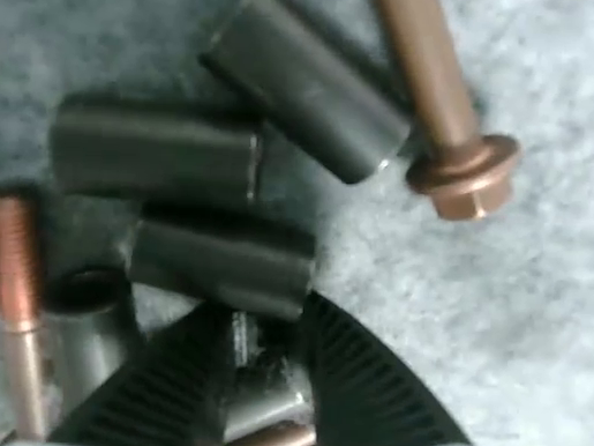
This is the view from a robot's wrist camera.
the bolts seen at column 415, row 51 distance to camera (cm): 9.8
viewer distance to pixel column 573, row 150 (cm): 11.5
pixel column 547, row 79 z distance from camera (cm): 10.9
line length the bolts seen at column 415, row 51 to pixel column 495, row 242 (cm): 5.2
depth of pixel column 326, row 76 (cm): 9.4
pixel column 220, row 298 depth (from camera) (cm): 11.5
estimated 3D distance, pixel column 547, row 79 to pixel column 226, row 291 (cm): 8.2
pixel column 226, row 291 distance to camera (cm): 11.4
